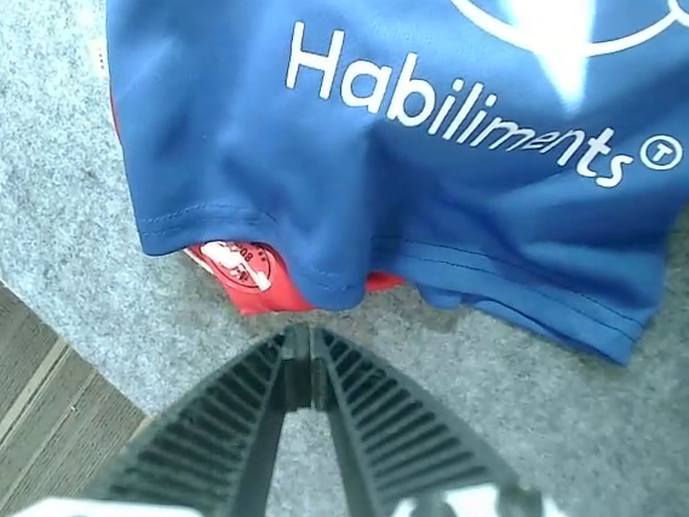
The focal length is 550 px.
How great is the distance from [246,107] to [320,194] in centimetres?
4.5

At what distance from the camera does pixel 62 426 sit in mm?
1109

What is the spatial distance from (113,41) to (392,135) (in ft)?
0.35

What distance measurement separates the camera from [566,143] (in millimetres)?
196

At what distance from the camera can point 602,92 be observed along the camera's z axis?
0.17 m

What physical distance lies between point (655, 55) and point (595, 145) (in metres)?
0.04

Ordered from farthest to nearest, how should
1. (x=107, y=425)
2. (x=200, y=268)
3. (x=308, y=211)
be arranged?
(x=107, y=425) > (x=200, y=268) > (x=308, y=211)

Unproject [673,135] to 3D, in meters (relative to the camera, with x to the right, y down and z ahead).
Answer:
(0.112, -0.042, 0.187)

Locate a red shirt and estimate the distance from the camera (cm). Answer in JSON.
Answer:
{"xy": [251, 280], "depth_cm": 23.6}

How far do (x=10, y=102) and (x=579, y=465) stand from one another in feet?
1.06

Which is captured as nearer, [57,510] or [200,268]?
[57,510]

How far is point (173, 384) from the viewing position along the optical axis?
27.2 centimetres

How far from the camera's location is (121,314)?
27.6 cm

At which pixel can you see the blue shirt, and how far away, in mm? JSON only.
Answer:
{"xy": [437, 139], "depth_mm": 170}

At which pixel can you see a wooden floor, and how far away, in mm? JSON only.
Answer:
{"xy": [12, 417], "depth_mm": 1125}

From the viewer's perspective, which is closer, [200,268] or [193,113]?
[193,113]

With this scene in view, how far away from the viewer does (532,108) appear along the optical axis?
0.17 meters

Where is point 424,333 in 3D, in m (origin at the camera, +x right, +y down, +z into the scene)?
(0.036, 0.034, 0.246)

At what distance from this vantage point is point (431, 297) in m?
0.23

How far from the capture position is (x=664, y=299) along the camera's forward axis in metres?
0.23
